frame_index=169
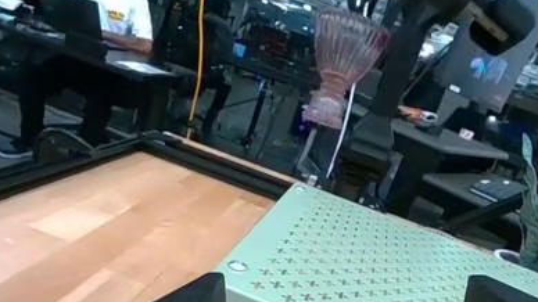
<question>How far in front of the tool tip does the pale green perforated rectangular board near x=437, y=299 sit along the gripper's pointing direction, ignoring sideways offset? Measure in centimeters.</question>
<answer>13.9 centimeters</answer>
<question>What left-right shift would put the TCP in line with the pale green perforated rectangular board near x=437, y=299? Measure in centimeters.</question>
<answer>Right by 7.0 centimeters</answer>
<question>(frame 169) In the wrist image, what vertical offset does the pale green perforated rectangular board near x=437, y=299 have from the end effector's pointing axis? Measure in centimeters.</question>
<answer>Down by 8.4 centimeters</answer>
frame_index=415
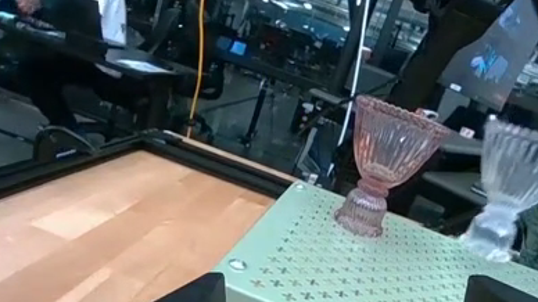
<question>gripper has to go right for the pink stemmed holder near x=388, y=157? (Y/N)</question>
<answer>Y</answer>
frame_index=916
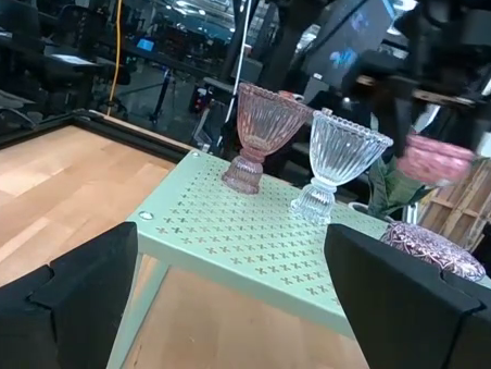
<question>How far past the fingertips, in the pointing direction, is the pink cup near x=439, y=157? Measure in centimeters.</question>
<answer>23.8 centimeters</answer>
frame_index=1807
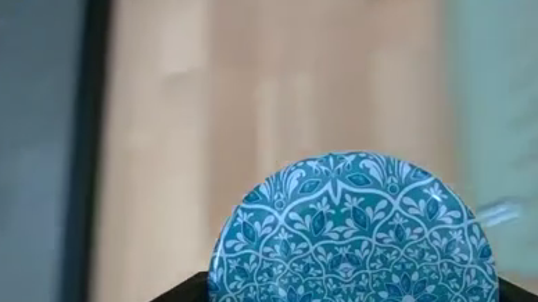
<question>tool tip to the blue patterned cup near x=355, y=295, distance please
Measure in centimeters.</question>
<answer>2.2 centimeters</answer>
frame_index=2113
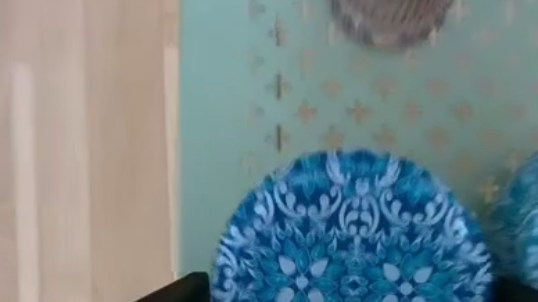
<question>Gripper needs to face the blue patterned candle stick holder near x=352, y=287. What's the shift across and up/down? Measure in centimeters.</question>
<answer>Right by 0.0 centimeters / up by 1.0 centimeters</answer>
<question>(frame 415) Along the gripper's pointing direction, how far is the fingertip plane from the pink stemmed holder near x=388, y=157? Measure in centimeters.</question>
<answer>19.8 centimeters</answer>
